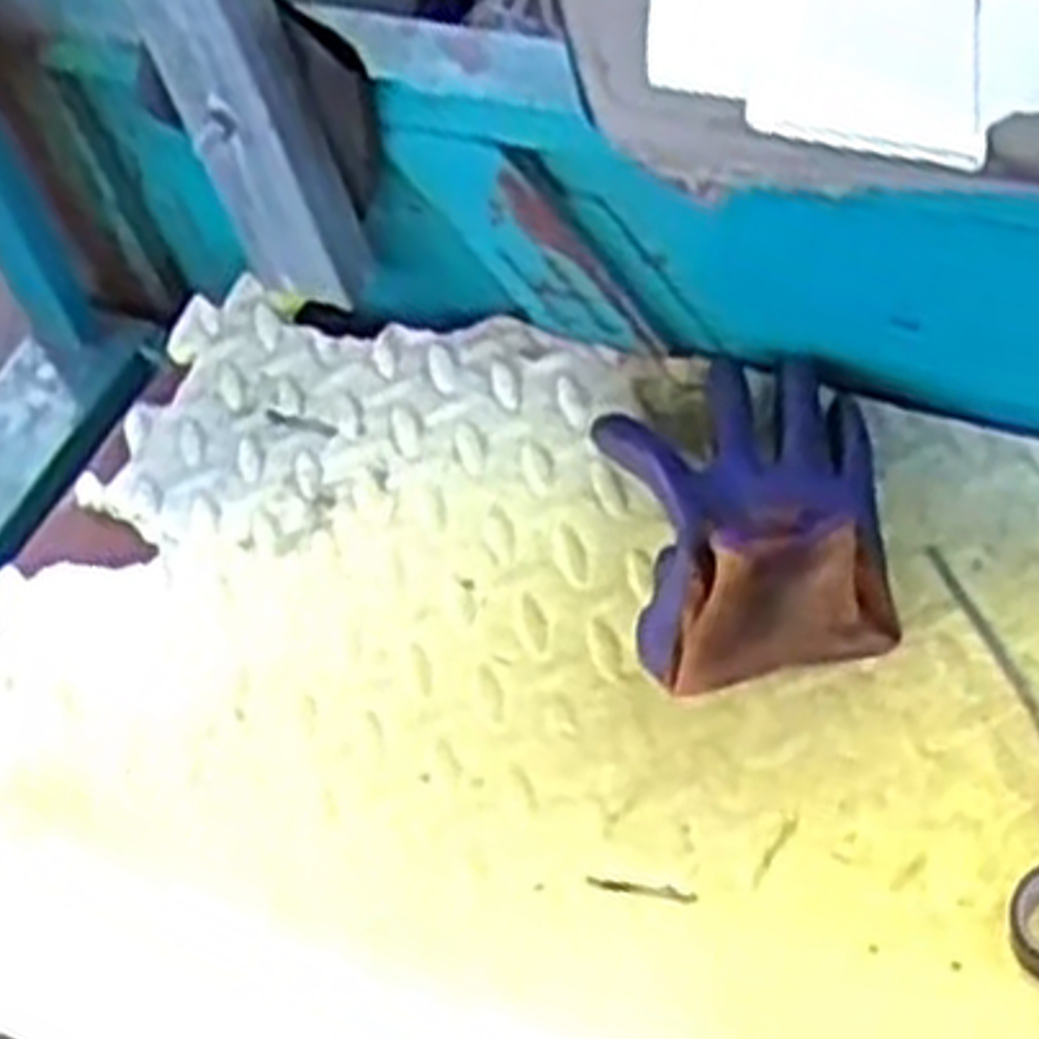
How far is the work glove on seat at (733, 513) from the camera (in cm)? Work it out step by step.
Endpoints: (714, 360), (780, 672)
True size ≈ 13.4 cm
Apparent size = √((780 − 714)² + (672 − 360)²) = 319 px
Focal length ≈ 1840 px
Depth = focal length × true size / apparent size = 1840 × 13.4 / 319 = 77.3 cm
